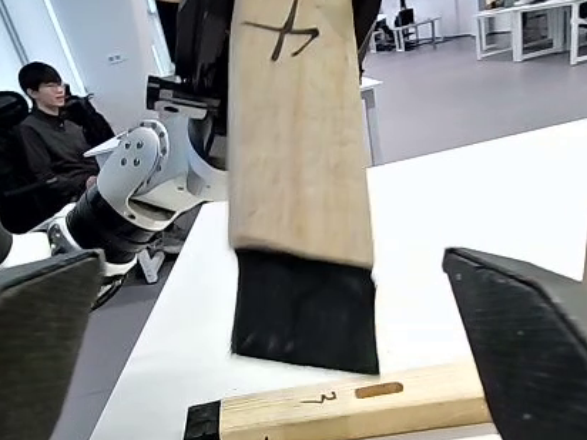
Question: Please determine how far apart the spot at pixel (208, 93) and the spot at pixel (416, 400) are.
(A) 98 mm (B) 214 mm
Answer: B

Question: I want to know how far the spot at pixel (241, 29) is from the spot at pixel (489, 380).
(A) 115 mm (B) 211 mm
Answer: A

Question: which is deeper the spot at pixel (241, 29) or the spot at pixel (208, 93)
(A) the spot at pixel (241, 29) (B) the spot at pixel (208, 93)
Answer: B

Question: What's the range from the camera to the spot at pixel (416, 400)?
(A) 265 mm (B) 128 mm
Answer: A

